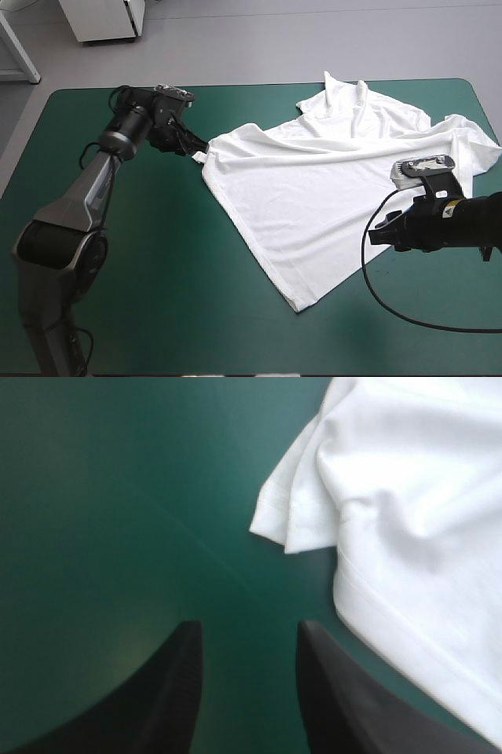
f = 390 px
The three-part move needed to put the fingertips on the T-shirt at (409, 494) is 84 millimeters right, 25 millimeters up and 100 millimeters forward.
